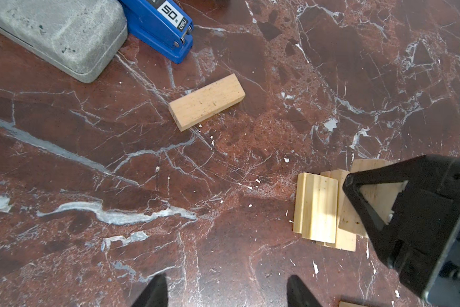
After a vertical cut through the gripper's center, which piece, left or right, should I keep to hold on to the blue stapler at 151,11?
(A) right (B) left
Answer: (B) left
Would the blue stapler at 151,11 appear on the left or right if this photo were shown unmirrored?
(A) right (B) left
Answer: (B) left
